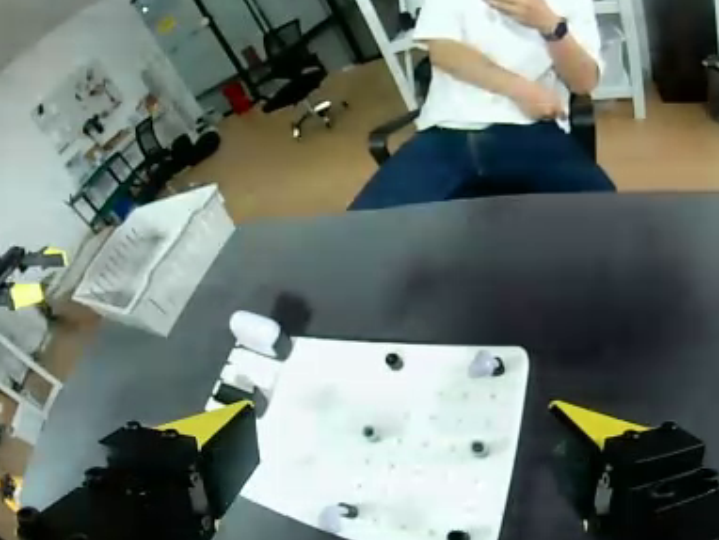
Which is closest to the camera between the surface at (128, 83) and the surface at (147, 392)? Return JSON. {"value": "surface at (147, 392)"}
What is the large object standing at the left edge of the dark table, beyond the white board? A white plastic basket
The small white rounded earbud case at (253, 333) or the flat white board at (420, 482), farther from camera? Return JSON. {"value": "small white rounded earbud case"}
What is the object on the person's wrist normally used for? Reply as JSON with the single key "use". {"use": "telling the time"}
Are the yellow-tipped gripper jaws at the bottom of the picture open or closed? Open
